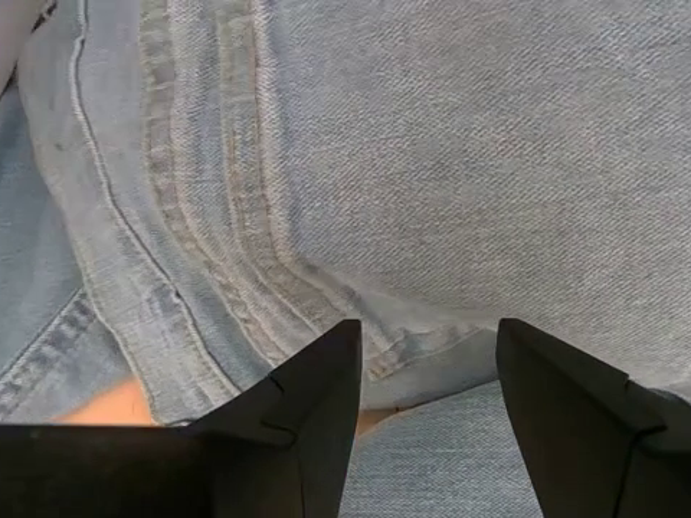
Operator: Which has the larger distance to the camera, the point at (298, 488) or the point at (190, 456)?
Robot: the point at (298, 488)
Operator: Guess how far the point at (563, 428) is from the lens. Measure in cm.
Robot: 6.9cm
Operator: More than 9.5cm between the camera and the point at (618, 413)? True or false?
Robot: false
Operator: Camera distance of the point at (566, 383), in cm?
Robot: 6.9cm
